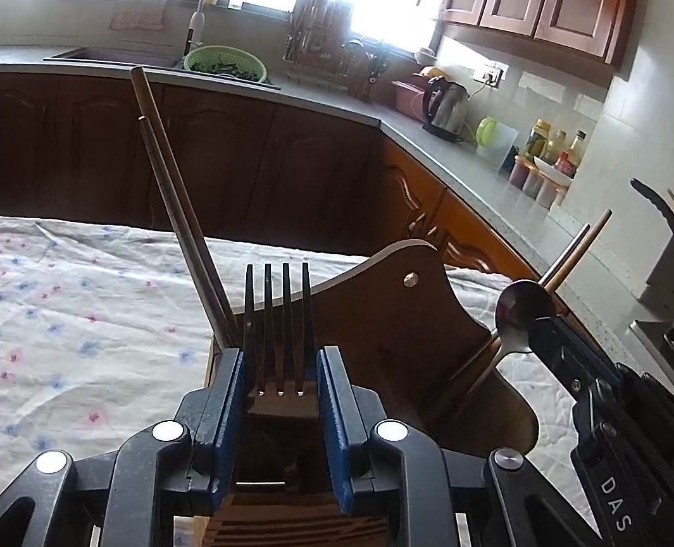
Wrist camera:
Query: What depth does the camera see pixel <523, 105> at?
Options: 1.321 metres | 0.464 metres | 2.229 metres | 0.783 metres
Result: 1.321 metres
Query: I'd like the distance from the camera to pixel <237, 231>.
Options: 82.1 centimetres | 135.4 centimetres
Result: 135.4 centimetres
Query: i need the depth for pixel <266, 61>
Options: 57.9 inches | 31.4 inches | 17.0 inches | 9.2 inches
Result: 57.9 inches
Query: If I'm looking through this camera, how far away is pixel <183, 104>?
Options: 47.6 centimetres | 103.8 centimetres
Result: 103.8 centimetres
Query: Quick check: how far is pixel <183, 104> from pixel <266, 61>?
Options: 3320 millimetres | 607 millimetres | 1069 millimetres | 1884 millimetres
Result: 607 millimetres
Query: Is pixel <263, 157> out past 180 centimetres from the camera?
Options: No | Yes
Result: No
